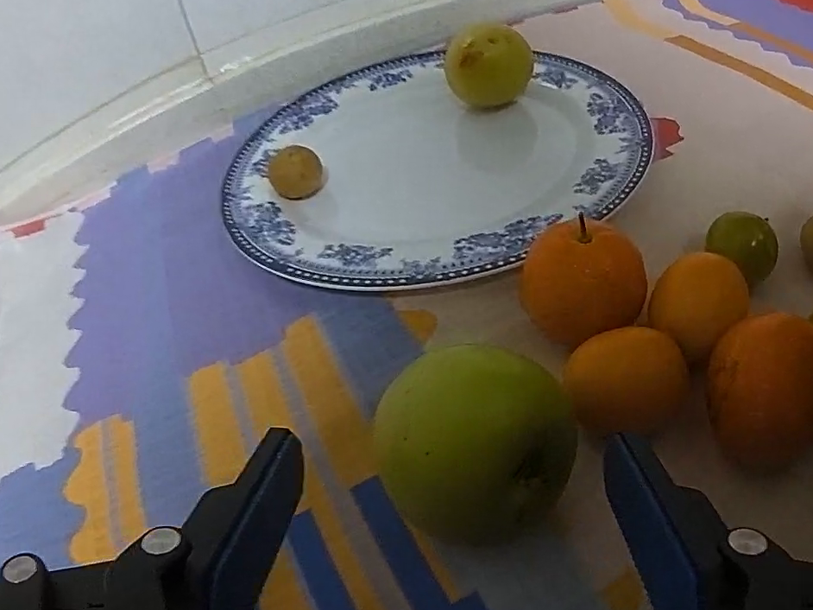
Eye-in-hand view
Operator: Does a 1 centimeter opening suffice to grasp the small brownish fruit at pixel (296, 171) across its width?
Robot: no
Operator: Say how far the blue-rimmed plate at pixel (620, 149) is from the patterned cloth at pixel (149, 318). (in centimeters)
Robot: 22.7
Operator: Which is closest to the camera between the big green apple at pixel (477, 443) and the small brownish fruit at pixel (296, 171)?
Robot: big green apple
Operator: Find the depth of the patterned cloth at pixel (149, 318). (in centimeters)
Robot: 21.2
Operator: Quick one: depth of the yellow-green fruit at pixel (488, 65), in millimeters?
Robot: 257
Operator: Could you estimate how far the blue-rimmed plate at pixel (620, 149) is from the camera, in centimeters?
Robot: 22.7
